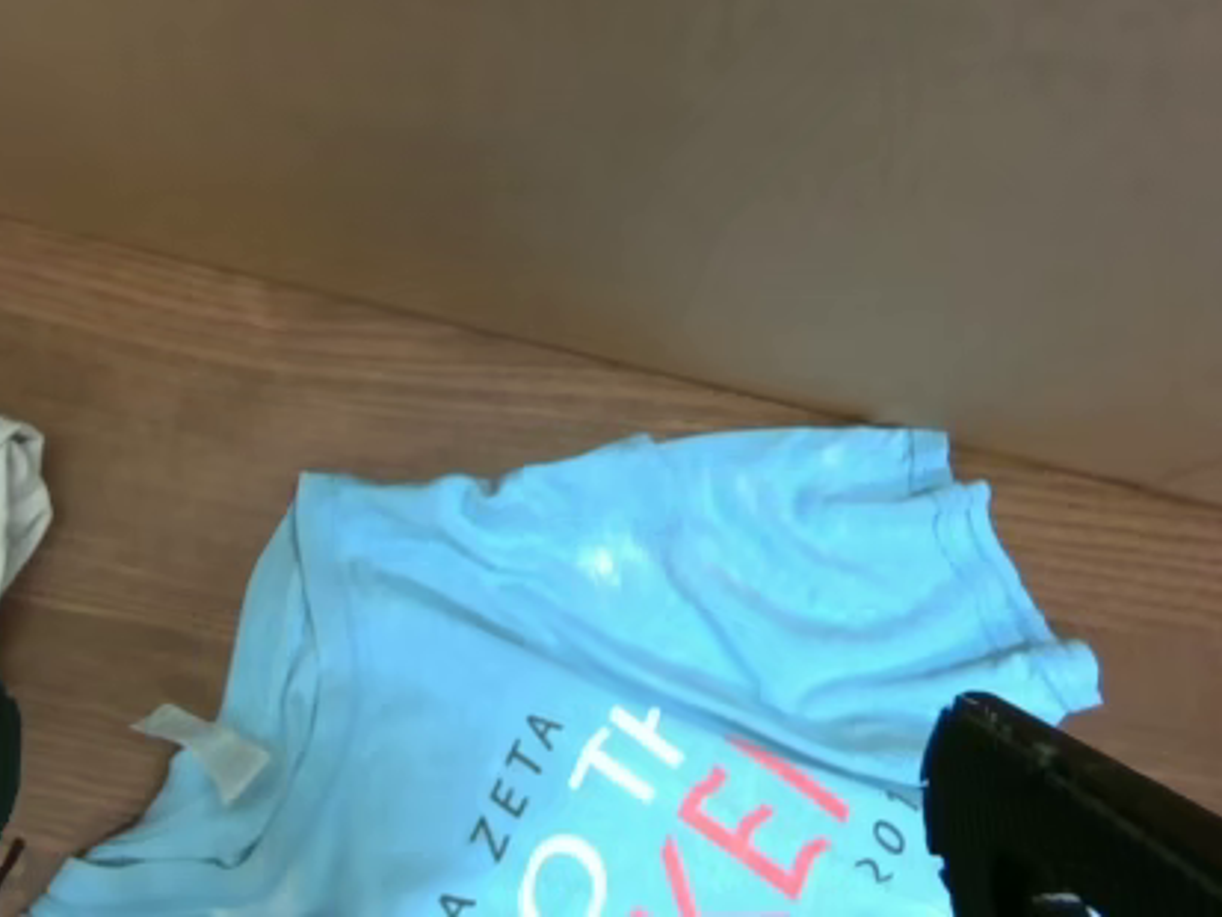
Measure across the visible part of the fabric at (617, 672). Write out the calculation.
Real size: about 37.3 cm
Endpoints: (232, 672), (1096, 672)
Size in pixels = 1096 - 232 = 864 px
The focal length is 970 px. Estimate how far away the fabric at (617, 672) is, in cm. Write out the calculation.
Distance from the camera = focal length * real size / size in pixels = 970 * 37.3 / 864 = 41.9 cm
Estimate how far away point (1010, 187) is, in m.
0.27
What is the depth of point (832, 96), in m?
0.25
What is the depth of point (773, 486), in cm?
44.3
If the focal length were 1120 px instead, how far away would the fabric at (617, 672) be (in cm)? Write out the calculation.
Distance from the camera = focal length * real size / size in pixels = 1120 * 37.3 / 864 = 48.4 cm
